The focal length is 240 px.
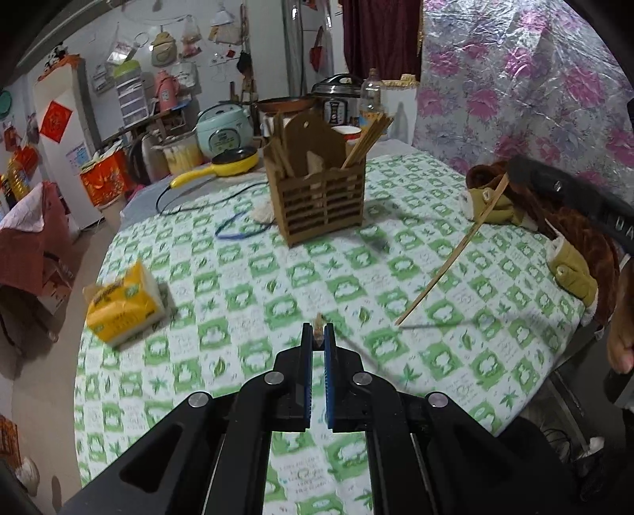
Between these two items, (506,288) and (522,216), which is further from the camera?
(522,216)

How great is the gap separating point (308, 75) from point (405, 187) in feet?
7.231

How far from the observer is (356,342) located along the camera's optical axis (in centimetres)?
27.3

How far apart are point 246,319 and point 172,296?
142mm

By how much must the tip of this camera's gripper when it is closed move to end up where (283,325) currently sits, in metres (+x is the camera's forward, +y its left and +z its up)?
(0.163, 0.042, -0.034)

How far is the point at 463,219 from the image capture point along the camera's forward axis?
43.0cm

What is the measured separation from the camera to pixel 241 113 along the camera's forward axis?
0.741 metres

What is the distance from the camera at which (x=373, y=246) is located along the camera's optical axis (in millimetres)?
387

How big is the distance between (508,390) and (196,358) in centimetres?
38.5

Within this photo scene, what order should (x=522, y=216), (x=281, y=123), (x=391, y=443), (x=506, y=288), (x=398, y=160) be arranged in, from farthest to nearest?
1. (x=398, y=160)
2. (x=522, y=216)
3. (x=506, y=288)
4. (x=281, y=123)
5. (x=391, y=443)

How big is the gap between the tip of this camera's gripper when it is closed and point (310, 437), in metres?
0.147

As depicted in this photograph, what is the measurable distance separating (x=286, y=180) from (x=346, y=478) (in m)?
0.360

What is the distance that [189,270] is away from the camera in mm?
367

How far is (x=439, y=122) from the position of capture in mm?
652

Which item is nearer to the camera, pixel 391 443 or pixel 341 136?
pixel 391 443

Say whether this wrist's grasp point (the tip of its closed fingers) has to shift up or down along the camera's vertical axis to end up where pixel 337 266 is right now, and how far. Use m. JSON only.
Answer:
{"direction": "up", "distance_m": 0.040}

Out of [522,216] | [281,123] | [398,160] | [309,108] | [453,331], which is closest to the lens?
[281,123]

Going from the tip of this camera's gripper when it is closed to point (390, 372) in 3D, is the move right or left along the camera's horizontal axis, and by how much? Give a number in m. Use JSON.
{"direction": "right", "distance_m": 0.080}

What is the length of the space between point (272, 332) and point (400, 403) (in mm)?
245

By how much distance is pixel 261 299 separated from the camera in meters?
0.323

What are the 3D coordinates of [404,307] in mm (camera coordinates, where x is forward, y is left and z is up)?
(303, -113, -49)

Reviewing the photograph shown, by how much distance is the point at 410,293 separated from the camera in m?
0.316

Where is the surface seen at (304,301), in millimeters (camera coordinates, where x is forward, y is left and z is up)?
(319, 18, -41)

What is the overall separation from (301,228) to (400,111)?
84.9 cm

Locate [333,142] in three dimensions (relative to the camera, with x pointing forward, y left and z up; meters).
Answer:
(0.361, -0.025, 0.209)

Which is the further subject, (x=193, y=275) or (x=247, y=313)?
(x=193, y=275)

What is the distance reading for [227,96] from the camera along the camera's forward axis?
1776 mm
